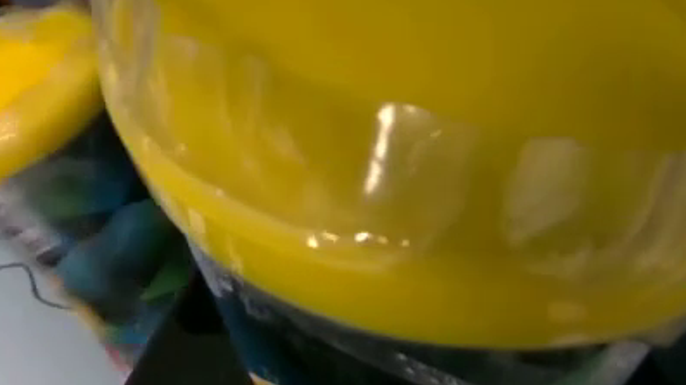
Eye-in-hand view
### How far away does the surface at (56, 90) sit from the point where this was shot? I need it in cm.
12.9

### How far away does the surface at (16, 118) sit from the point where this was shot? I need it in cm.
12.4

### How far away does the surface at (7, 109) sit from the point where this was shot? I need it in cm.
12.5

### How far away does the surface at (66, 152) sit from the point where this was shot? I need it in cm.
13.2

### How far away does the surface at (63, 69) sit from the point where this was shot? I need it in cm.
13.2

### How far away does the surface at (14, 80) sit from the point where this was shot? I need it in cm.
13.1

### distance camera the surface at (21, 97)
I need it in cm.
12.7

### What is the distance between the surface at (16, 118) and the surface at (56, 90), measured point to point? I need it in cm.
1.1

